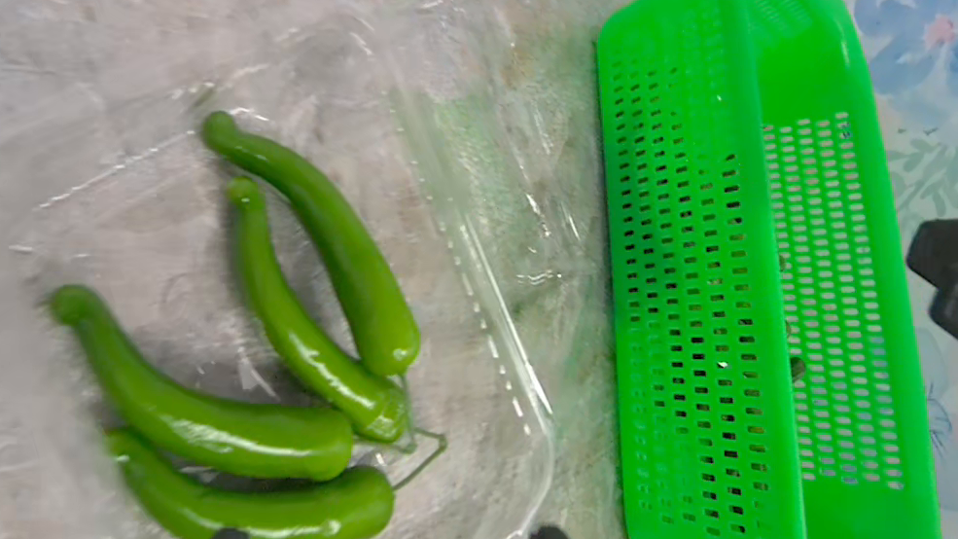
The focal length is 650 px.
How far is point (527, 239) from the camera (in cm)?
33.2
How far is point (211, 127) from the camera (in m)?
0.216
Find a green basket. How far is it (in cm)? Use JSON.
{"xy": [778, 484], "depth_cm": 26.9}
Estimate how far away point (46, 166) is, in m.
0.183
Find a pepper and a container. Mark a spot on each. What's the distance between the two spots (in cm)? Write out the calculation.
Pepper: pixel (246, 440), depth ≈ 18.6 cm
Container: pixel (97, 204), depth ≈ 19.1 cm
Difference in the image plane ≈ 7.7 cm
Depth difference = 19.1 - 18.6 = 0.5 cm
Distance = √(difference in the image plane² + depth difference²) = √(7.7² + 0.5²) = 7.7 cm
